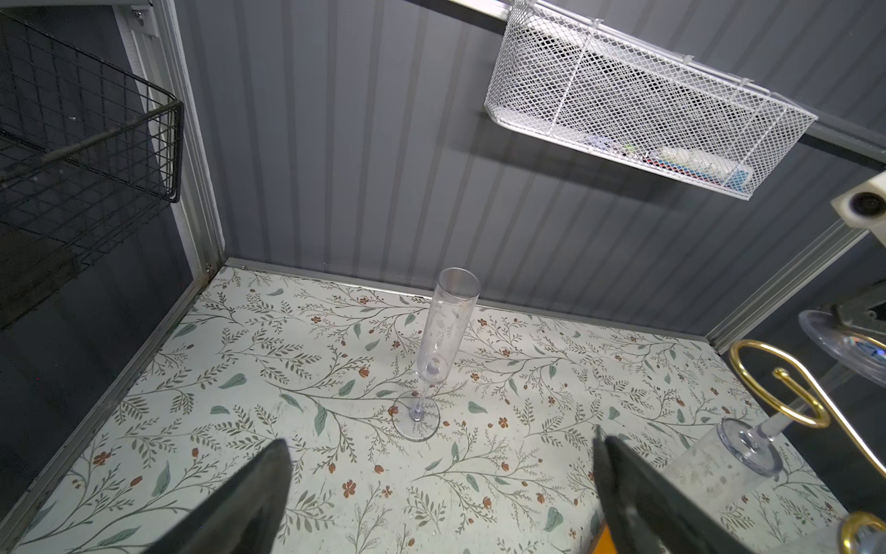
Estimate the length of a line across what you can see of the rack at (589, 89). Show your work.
Actual span ≈ 39.7 cm
Edge pixels: (498, 55), (787, 150)
Span in the image = √((787 - 498)² + (150 - 55)²) = 304 px
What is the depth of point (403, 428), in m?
0.437
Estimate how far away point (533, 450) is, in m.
0.463
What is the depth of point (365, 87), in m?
0.448
